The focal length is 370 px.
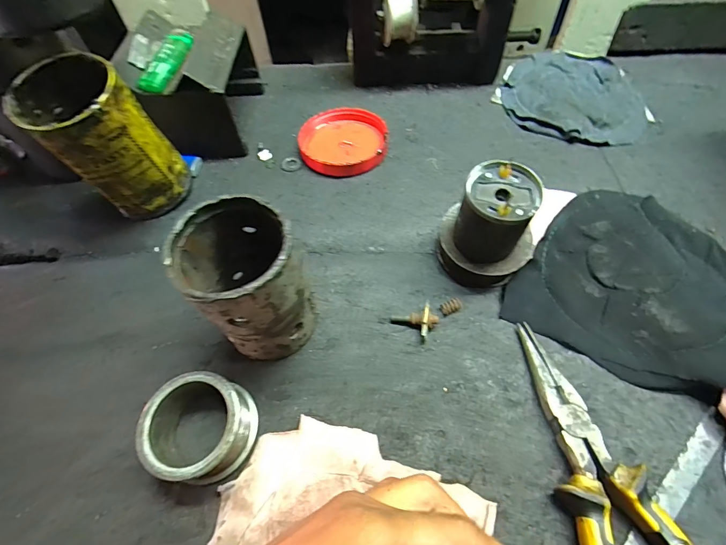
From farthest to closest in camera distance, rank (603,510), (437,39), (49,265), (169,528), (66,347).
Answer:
(437,39) → (49,265) → (66,347) → (169,528) → (603,510)

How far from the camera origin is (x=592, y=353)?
0.260m

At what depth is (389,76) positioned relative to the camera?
437 millimetres

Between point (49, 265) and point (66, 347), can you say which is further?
point (49, 265)

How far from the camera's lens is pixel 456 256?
0.291 meters

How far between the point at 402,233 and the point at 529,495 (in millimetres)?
210

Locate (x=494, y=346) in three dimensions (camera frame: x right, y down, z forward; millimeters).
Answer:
(96, 54, 273)

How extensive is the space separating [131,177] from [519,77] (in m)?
0.422

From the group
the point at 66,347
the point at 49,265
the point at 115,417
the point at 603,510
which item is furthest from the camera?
the point at 49,265

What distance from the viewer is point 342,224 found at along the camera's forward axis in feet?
1.119

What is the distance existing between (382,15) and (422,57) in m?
0.064

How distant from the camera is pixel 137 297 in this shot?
1.005 ft

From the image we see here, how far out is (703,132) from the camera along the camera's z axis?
0.395 m

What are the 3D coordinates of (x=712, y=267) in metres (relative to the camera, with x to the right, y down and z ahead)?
(0.266, -0.004, 0.285)

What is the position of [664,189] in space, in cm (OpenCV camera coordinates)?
(28.0, -7.7, 34.8)

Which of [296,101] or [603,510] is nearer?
[603,510]

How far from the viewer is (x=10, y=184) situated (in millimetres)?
382

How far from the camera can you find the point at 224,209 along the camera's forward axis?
220 millimetres

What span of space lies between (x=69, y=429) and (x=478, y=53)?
0.512m

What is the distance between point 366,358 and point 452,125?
0.907 feet

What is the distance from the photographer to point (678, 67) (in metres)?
0.465

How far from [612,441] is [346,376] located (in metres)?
0.175

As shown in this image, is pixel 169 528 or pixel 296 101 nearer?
pixel 169 528
